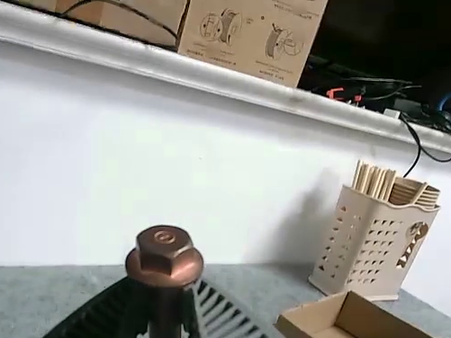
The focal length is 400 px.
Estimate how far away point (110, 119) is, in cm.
44.6
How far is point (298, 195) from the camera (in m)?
0.62
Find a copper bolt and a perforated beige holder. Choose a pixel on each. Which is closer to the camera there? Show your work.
Copper bolt: pixel (164, 261), depth ≈ 10.2 cm
Perforated beige holder: pixel (374, 237), depth ≈ 55.4 cm
Compare the depths: 10.2 < 55.4
Closer: copper bolt
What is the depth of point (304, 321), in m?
0.44
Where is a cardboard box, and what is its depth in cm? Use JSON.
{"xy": [334, 328], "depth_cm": 49.9}
